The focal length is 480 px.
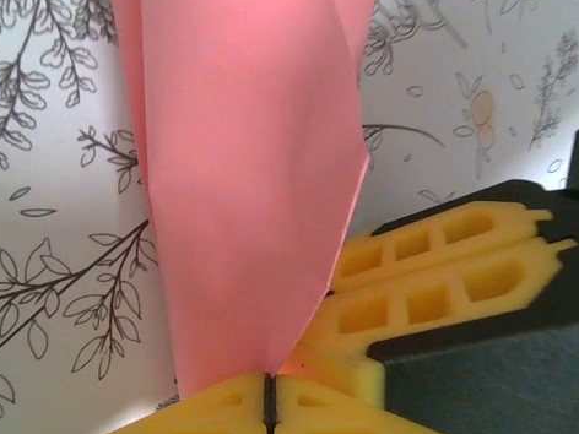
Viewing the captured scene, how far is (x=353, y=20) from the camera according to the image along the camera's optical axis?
0.124 metres

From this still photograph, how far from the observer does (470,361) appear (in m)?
0.073

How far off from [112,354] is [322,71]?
8.1 centimetres

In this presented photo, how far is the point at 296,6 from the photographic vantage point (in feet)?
0.363

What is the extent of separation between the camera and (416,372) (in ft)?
0.249

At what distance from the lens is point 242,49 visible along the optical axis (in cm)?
10.4

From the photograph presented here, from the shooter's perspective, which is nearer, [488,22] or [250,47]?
[250,47]

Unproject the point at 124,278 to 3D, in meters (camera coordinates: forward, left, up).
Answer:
(0.095, 0.033, -0.013)

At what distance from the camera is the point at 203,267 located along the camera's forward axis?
103 millimetres

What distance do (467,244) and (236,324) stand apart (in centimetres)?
5.1

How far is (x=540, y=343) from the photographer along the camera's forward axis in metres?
0.070

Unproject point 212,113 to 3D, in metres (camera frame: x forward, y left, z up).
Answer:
(0.101, 0.016, 0.022)

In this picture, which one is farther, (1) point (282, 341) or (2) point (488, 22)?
(2) point (488, 22)

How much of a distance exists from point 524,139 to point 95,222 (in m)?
0.160

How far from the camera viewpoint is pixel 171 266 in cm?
10.0

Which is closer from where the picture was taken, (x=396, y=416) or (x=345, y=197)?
(x=396, y=416)

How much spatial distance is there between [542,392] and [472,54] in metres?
0.119
